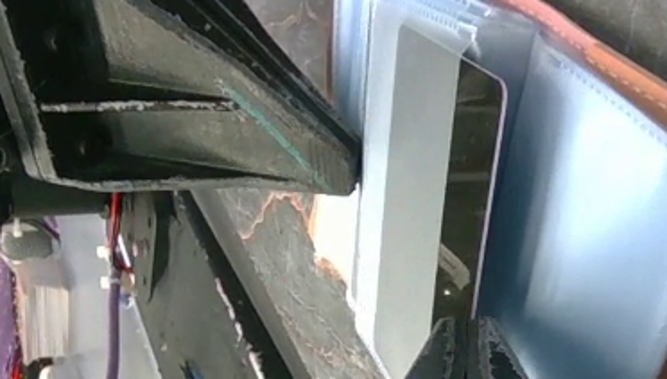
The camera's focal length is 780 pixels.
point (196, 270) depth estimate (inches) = 15
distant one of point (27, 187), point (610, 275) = point (27, 187)
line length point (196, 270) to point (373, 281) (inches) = 8
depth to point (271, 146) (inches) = 8
